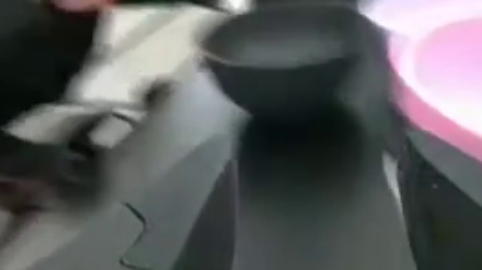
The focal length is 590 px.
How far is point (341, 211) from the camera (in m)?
0.39
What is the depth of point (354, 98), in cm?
51.9
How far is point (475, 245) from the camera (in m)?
0.07
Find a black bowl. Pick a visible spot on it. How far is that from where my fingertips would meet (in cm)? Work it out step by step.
Where the fingertips would meet: pixel (316, 155), depth ≈ 10.9 cm
Black bowl: pixel (250, 48), depth ≈ 55.2 cm
Forward = object depth − fingertip depth = 55.2 − 10.9 = 44.3 cm
Right of the fingertips ≈ -1.9 cm
Down from the fingertips ≈ -2.6 cm
Distance = √(forward² + right² + down²) = √(44.3² + (-1.9)² + (-2.6)²) = 44.4 cm
